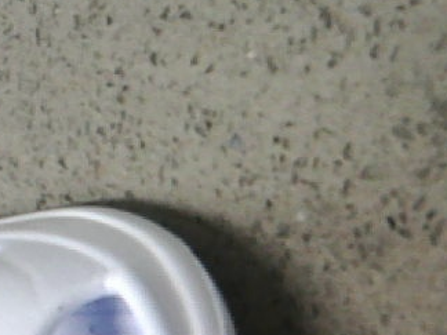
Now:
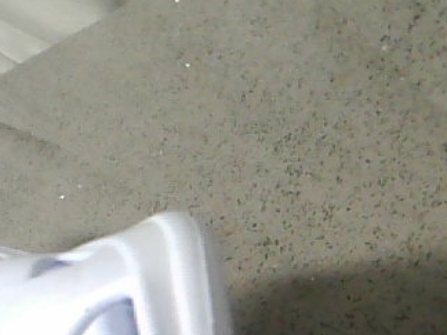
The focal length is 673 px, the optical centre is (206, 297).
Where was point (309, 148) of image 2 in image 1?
out of view
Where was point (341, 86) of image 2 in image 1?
out of view
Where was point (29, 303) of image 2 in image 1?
moved
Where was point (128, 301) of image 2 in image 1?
moved
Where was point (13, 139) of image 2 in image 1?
out of view
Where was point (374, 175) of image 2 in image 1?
out of view
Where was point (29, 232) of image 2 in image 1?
out of view
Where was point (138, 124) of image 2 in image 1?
out of view
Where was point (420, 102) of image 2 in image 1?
out of view
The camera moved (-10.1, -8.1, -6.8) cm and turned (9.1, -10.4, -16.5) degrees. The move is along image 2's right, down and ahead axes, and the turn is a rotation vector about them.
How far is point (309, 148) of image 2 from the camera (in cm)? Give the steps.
Same point in image 1: out of view, so can't triangulate
Depth by eye ≈ 37.7 cm
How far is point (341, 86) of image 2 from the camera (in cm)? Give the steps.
Same point in image 1: out of view, so can't triangulate
Depth by eye ≈ 37.6 cm
